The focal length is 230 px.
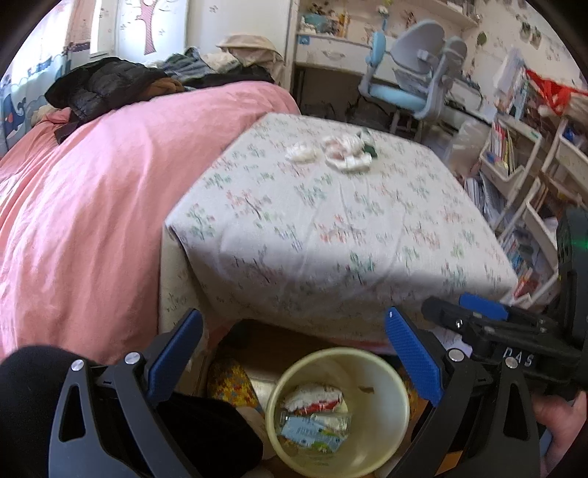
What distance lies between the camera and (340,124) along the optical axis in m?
0.539

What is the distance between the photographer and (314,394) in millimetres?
419

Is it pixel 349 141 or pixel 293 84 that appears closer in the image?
pixel 349 141

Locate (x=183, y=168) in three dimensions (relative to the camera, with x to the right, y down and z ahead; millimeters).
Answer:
(-160, -115, 287)

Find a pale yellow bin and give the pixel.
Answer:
[390, 438]

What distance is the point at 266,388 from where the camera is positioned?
470 mm

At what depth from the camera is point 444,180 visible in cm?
39.9

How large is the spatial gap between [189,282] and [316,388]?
1.219ft

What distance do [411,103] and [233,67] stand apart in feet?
2.618

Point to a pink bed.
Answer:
(92, 191)

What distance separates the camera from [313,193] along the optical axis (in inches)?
11.40

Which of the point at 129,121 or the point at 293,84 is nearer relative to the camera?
the point at 129,121

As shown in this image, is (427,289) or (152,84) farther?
(152,84)

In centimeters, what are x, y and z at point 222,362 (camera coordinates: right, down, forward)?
(-17.0, 27.3, 46.7)

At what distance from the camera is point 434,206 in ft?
1.027

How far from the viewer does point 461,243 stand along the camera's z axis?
253mm

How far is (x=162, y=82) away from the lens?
627 millimetres

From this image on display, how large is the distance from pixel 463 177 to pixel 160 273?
49.87 inches

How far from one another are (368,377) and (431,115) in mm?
973

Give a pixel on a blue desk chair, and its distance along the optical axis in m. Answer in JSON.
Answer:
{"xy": [412, 85], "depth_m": 0.704}
